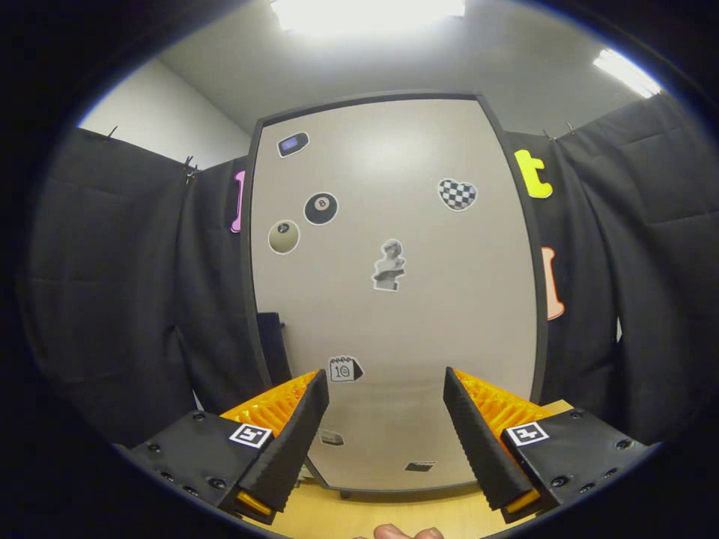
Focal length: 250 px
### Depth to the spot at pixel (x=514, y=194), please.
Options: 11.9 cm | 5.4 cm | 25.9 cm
25.9 cm

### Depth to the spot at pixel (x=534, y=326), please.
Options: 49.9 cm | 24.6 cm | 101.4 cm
24.6 cm

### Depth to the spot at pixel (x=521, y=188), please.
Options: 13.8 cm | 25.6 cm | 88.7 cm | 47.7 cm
25.6 cm

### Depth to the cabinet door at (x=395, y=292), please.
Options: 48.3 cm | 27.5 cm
27.5 cm

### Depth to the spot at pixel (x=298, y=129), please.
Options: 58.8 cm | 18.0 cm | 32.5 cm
32.5 cm

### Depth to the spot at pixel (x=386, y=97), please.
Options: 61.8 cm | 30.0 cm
30.0 cm

